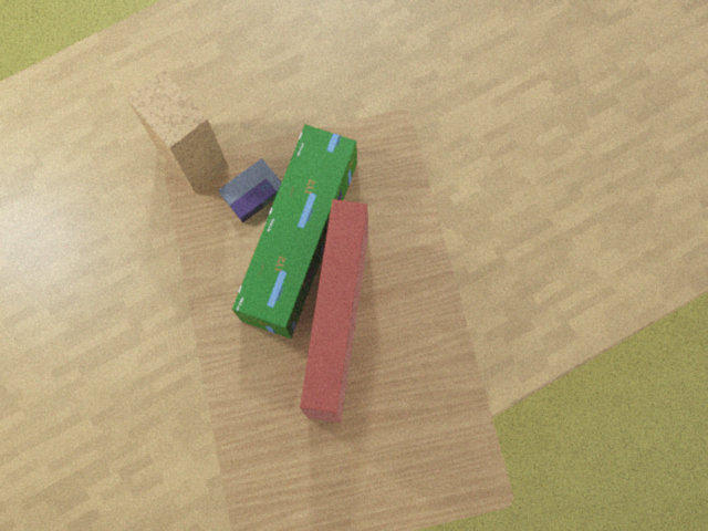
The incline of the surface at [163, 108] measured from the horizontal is 0°.
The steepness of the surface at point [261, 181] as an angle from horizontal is 0°.
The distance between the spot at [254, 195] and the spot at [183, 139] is 123 millimetres.
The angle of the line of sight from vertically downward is 15°.
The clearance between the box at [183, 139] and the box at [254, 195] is 18 millimetres.
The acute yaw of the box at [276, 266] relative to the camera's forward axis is 24°.
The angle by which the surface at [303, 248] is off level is 0°.
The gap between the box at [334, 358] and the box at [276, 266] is 5 millimetres.
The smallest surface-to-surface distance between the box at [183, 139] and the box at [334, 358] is 138 millimetres.
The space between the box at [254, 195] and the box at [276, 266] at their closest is 5 millimetres.
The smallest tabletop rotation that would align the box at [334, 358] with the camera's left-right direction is 82°.
